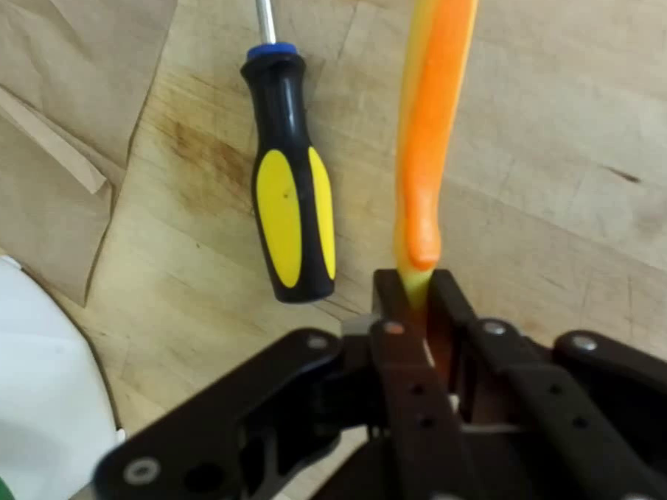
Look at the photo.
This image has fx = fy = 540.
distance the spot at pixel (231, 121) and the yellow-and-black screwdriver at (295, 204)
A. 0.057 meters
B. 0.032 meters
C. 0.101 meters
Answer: A. 0.057 meters
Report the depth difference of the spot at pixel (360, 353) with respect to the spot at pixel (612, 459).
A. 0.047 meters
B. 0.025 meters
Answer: A. 0.047 meters
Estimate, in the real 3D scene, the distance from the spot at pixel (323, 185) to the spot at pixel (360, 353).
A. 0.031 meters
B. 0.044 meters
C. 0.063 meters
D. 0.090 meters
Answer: D. 0.090 meters
